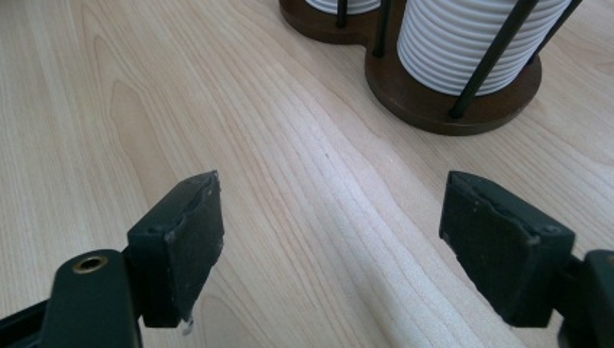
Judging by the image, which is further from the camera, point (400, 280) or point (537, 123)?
point (537, 123)

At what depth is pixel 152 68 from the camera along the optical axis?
0.769 feet

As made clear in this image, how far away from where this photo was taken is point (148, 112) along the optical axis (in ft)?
0.708

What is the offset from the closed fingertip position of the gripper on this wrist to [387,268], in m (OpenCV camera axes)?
(0.032, 0.041, 0.046)

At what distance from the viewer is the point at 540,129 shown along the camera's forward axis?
18.7cm

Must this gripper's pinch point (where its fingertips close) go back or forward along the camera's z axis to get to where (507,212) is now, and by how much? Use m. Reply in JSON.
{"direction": "back", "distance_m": 0.041}

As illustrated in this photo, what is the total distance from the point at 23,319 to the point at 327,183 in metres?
0.141

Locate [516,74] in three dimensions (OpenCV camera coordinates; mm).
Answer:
(123, -58, 184)

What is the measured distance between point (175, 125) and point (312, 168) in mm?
97

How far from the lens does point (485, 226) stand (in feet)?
0.254

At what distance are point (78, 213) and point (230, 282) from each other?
0.344 ft

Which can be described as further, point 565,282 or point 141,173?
point 141,173

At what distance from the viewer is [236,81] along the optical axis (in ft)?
0.728

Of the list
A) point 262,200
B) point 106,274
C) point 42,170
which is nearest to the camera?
point 106,274

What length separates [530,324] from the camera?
0.228ft

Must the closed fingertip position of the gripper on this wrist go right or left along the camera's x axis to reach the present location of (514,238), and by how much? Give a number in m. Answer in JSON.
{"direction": "right", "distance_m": 0.036}

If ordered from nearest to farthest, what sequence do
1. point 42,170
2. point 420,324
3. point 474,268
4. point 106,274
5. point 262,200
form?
point 106,274 < point 474,268 < point 420,324 < point 262,200 < point 42,170

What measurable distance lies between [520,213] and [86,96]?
26.9cm

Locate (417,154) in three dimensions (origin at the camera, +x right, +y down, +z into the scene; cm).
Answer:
(6.6, -1.1, 18.5)

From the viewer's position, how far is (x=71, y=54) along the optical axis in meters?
0.249

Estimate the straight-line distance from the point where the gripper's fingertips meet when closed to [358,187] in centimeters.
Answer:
7.0

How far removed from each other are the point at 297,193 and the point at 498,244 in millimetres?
118

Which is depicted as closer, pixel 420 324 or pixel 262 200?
pixel 420 324

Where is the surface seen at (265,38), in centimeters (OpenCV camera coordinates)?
(-3.1, -10.3, 23.9)

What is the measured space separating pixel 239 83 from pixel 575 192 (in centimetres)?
21.2

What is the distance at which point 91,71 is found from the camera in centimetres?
23.9

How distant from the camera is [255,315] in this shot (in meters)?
0.154
